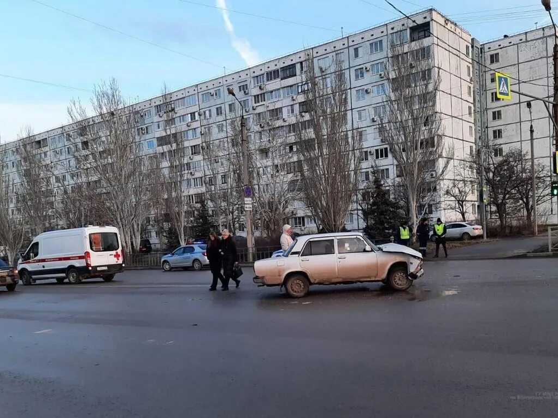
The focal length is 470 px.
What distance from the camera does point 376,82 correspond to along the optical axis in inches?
2263

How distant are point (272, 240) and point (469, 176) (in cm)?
2834

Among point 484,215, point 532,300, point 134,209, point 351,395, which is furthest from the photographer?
point 134,209

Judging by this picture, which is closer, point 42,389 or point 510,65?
point 42,389

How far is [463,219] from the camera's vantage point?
149 feet

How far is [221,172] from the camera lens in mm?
54454

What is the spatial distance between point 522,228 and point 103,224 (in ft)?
120

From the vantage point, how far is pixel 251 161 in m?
44.0

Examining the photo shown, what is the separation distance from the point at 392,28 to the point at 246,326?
53658 mm

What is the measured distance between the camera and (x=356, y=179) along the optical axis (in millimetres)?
28841

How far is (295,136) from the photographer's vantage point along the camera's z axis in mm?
30343

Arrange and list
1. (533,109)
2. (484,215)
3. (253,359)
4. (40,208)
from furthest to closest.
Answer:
(533,109), (40,208), (484,215), (253,359)

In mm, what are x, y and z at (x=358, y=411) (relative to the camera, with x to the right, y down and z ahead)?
(736, 1889, 4404)

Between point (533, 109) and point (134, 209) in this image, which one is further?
point (533, 109)

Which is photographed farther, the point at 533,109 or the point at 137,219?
the point at 533,109

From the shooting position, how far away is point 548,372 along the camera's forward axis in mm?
5242

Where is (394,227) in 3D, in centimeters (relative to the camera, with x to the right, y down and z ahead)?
(789, 126, 3256)

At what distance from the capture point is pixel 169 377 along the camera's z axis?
5.79 meters

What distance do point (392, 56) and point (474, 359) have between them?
29.4 metres

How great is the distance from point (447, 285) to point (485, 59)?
6644 centimetres

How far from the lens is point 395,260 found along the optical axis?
1162cm

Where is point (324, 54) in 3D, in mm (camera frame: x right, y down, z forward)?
(5850, -19803, 60298)

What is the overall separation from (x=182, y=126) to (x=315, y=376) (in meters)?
73.5
